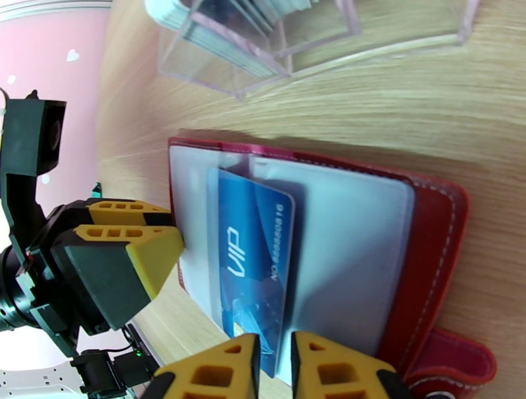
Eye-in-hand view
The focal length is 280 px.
- fingertip advance needed to reach the teal-blue VIP credit card: 2.7 cm.
- the teal-blue VIP credit card offset above or below gripper aim (wrist camera): Up 3.8 cm.
- the teal-blue VIP credit card lateral offset from jaws: Left 0.8 cm.
